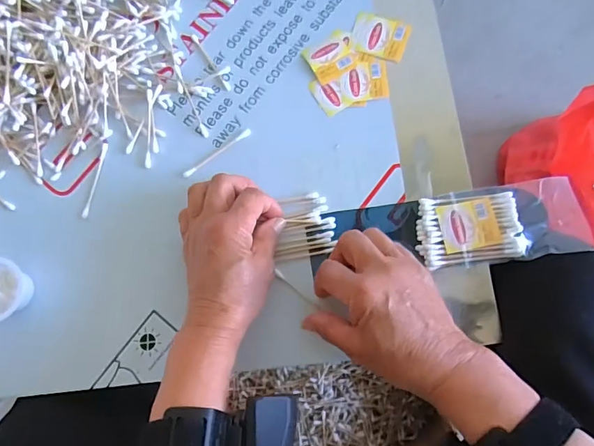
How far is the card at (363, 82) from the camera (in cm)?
40.1
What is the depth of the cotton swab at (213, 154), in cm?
40.4
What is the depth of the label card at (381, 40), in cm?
41.0
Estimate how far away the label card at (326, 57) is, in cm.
40.7
